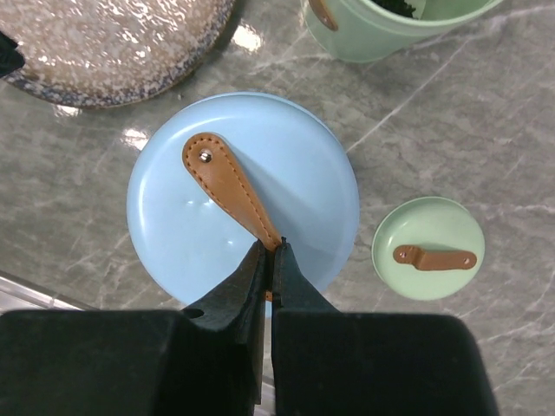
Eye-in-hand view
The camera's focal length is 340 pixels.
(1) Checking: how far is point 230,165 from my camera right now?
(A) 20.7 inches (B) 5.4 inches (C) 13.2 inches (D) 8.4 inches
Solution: B
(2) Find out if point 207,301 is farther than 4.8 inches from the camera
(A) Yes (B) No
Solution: B
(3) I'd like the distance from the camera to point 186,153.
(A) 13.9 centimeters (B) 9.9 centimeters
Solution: A
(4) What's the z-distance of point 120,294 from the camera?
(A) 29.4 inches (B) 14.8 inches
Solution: B
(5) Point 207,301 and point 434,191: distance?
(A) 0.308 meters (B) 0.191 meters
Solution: A
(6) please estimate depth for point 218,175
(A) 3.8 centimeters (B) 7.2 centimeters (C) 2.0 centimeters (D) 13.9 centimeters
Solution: D
